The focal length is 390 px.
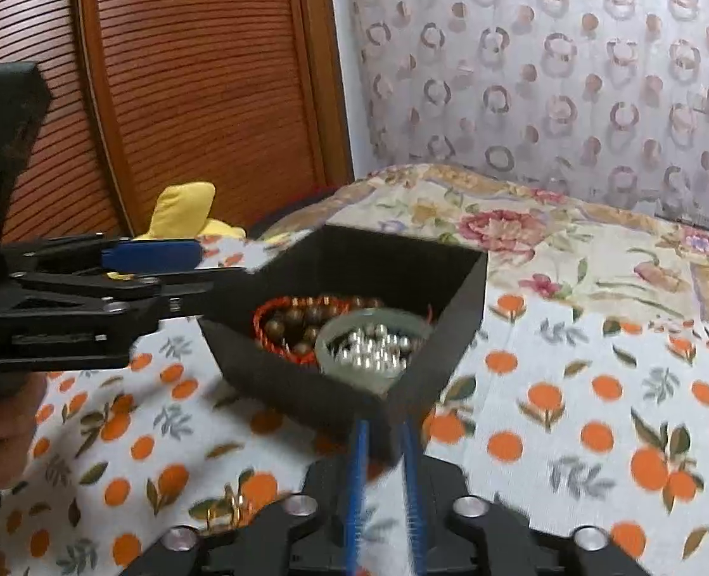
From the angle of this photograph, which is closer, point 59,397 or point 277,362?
point 277,362

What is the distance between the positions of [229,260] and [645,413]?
39.4 centimetres

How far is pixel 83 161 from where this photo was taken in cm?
70.6

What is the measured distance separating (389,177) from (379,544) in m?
1.28

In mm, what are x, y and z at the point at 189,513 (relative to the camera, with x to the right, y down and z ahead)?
(-90, 115, 167)

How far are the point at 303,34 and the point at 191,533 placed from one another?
54.51 inches

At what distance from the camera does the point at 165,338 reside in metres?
0.30

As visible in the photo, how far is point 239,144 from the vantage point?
1.04 metres

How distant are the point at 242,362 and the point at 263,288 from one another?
0.06 meters

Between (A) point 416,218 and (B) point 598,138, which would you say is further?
(B) point 598,138

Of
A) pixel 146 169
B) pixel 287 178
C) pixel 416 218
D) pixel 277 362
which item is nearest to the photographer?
pixel 277 362

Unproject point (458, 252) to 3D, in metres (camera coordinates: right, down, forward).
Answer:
(0.064, -0.023, 0.237)

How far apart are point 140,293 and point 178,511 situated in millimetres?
126

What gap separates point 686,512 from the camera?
0.11 meters

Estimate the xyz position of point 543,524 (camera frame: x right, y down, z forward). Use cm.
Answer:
(8.4, 10.4, 13.6)

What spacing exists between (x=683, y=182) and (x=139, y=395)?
213.9 centimetres

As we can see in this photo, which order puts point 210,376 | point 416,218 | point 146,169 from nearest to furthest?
point 210,376
point 146,169
point 416,218

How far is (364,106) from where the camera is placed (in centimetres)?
216.3

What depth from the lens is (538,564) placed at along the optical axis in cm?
5.6

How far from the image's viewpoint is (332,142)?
1385mm

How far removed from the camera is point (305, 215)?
1.11 metres

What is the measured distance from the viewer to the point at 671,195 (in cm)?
141.1

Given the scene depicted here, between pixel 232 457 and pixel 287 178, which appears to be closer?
pixel 232 457
